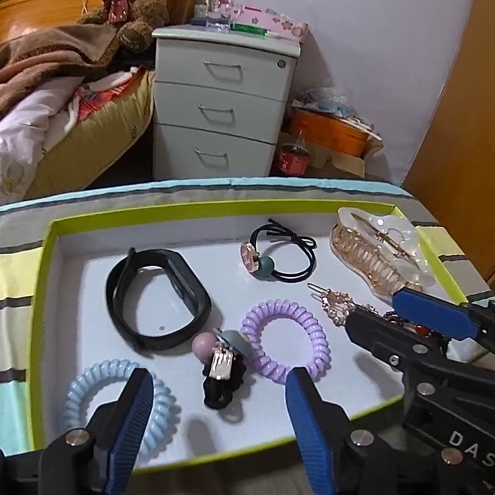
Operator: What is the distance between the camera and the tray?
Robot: about 16.9cm
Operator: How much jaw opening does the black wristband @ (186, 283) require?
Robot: about 5.4cm
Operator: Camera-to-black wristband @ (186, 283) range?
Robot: about 18.0cm
